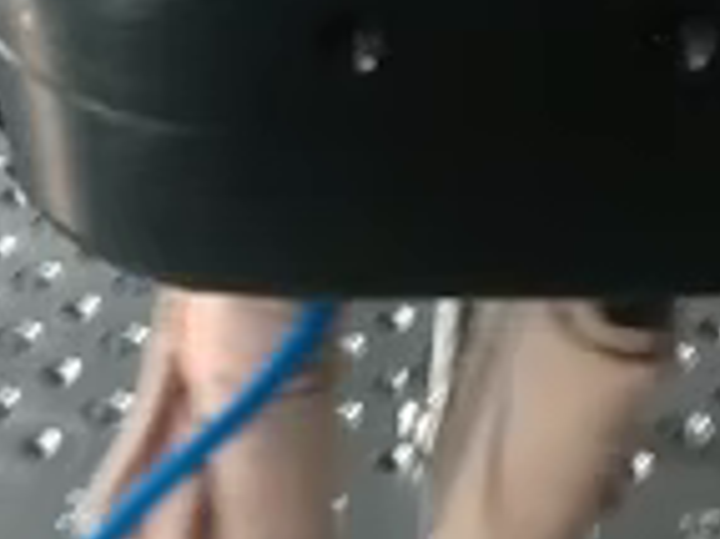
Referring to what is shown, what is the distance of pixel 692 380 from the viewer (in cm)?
27.4

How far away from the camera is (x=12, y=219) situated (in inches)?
12.37

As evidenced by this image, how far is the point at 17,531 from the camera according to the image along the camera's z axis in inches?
9.29

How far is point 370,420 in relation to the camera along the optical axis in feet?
0.860
